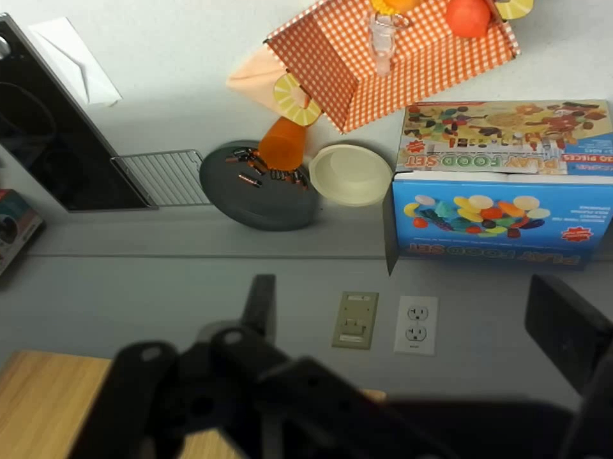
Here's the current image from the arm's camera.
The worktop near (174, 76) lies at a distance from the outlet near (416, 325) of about 62 cm.
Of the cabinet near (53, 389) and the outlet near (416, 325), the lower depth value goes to the cabinet.
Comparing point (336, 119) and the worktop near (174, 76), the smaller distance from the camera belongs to point (336, 119).
